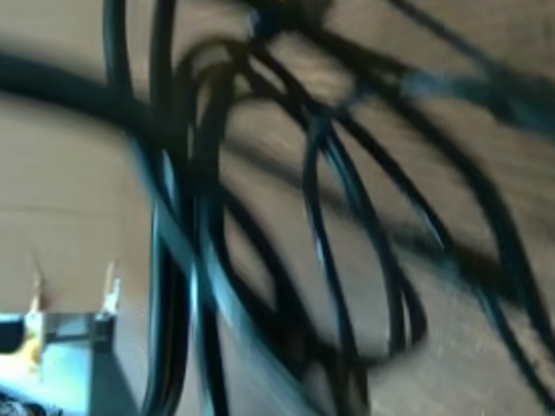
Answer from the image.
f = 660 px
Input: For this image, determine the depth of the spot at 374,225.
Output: 0.326 m
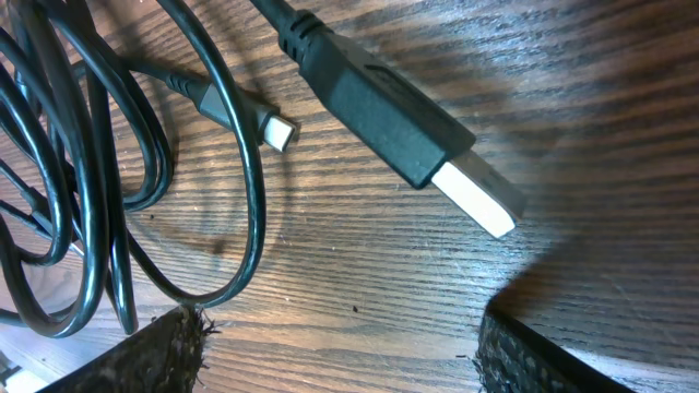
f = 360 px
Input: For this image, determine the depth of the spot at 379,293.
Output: 0.111 m
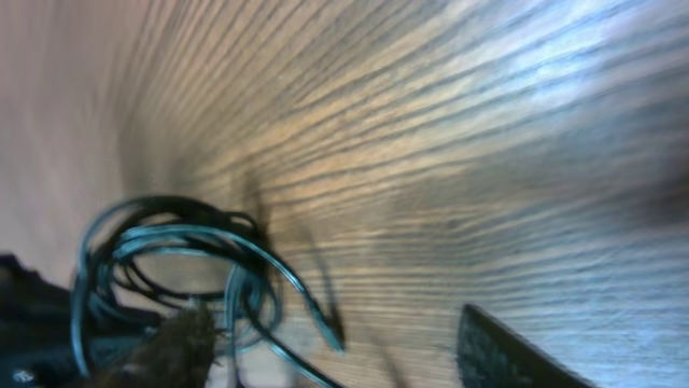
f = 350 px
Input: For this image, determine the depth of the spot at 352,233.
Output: 0.173 m
